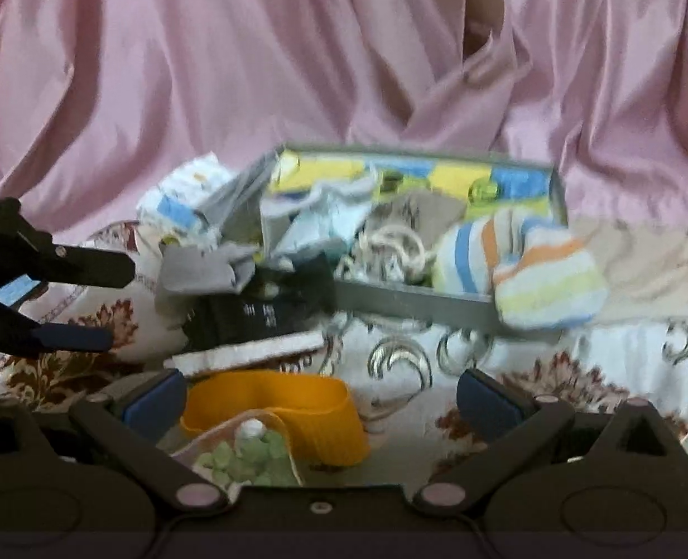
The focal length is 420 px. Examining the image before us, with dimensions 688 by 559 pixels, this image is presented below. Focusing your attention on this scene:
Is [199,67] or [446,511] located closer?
[446,511]

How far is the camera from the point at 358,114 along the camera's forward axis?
54.6 cm

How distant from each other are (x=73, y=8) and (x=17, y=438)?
613mm

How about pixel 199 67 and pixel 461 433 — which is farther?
pixel 199 67

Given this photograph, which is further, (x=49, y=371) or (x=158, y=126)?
(x=158, y=126)

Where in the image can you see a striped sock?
(544, 279)

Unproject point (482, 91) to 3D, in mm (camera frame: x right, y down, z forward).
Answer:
(154, -209, 419)

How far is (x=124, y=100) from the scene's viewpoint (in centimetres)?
48.2

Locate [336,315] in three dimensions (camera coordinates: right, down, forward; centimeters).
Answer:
(-0.5, 2.6, 30.4)

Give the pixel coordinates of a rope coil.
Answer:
[394,251]

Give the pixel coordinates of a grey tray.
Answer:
(416, 295)

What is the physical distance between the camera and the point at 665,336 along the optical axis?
25.6 cm

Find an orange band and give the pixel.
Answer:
(293, 407)

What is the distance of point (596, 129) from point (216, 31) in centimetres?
46.5

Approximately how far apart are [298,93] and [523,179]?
304mm

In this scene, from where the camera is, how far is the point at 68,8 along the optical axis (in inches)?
15.53

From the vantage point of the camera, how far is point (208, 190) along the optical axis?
423 mm

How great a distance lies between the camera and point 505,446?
7.0 cm

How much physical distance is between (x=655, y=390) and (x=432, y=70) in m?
0.410

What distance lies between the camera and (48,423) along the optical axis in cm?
7.0

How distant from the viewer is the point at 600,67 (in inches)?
14.44
